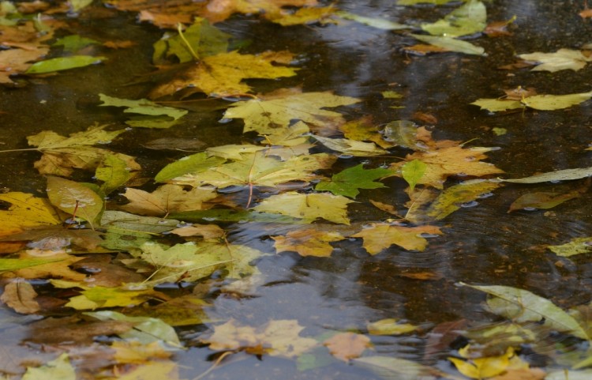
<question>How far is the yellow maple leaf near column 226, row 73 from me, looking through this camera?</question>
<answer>100.9 centimeters, roughly.</answer>
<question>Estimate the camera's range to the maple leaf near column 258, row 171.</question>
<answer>82.8 centimeters from the camera.</answer>
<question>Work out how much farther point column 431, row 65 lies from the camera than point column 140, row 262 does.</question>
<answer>The gap is 29.6 centimeters.</answer>
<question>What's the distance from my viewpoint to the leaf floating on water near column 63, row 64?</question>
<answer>It's 104.2 centimeters away.</answer>
